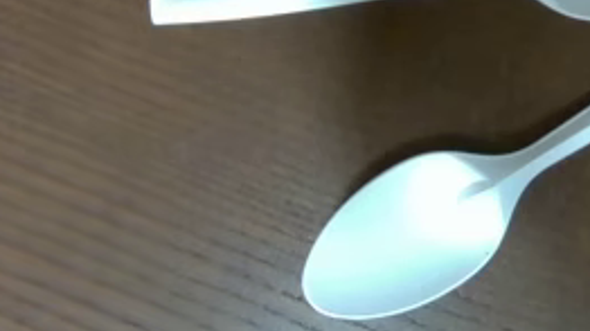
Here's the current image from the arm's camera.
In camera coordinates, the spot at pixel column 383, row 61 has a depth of 21.1 cm.
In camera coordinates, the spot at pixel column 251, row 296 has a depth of 22.4 cm.
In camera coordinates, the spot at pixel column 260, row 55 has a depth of 21.9 cm.
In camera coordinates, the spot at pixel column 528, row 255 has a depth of 20.5 cm.
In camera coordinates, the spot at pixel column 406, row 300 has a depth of 20.1 cm.
